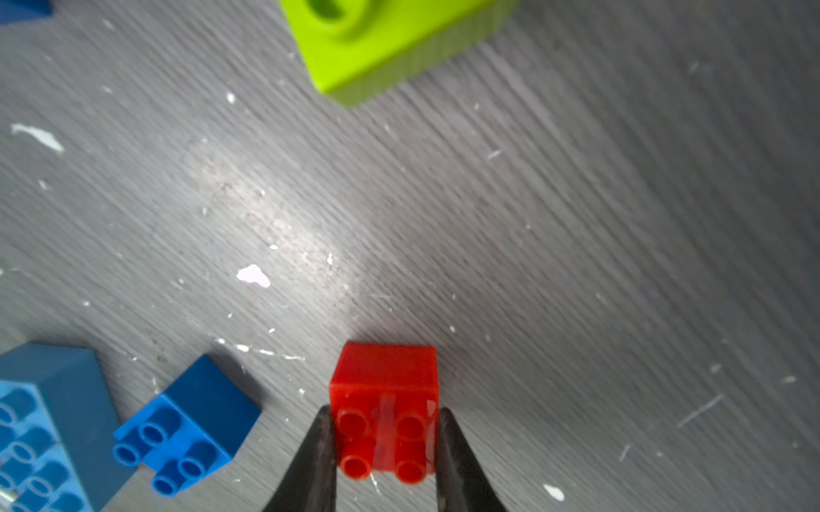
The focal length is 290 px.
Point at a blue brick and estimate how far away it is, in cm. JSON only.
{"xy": [186, 434], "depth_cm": 9.7}
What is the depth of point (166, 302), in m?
0.10
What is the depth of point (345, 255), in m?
0.09
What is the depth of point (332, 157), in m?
0.08
